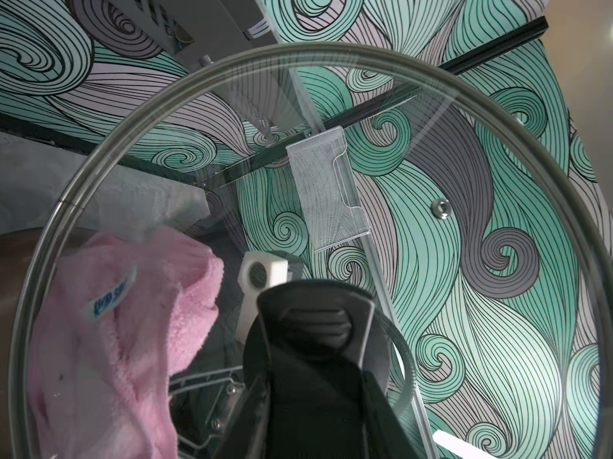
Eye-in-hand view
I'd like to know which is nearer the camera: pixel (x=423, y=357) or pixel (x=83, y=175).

Pixel (x=83, y=175).

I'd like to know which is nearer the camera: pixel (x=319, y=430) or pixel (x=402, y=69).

Pixel (x=319, y=430).

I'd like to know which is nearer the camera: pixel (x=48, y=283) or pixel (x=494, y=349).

Pixel (x=48, y=283).

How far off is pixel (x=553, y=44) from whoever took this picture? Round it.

Around 0.56 metres.

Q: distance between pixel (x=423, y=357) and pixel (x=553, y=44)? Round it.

Around 0.75 metres.

